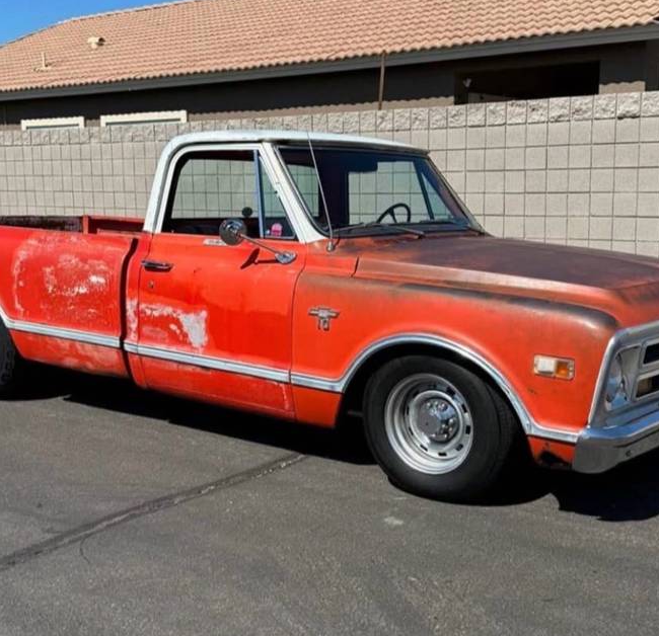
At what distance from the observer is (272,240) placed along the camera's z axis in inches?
206

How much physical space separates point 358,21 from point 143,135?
5.56 meters

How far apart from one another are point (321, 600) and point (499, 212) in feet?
22.9

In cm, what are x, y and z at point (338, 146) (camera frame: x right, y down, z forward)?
(5, -105, 561)

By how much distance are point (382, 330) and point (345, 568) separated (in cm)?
122

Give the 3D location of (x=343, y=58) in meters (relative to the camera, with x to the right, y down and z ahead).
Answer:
(0.21, -4.09, 14.37)

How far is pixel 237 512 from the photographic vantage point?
4.59 metres

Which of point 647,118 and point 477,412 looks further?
point 647,118

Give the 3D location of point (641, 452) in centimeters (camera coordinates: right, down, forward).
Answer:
(143, 62, 429)

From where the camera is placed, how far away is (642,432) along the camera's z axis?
422 centimetres

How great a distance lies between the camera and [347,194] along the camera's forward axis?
214 inches

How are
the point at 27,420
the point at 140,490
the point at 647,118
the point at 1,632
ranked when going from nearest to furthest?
the point at 1,632 → the point at 140,490 → the point at 27,420 → the point at 647,118

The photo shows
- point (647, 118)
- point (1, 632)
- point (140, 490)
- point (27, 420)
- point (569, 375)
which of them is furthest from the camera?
point (647, 118)

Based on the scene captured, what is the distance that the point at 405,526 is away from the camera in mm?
4429

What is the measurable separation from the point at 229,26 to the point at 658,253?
12.3 m

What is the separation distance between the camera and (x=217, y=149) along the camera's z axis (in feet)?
18.4

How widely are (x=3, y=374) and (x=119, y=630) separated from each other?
355 cm

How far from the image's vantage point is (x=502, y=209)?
9.97 m

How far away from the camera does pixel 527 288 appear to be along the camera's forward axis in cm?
441

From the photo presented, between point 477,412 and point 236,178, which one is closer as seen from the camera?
point 477,412

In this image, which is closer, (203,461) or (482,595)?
(482,595)

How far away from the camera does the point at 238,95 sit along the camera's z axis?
1615 cm

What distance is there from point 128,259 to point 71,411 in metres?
1.42
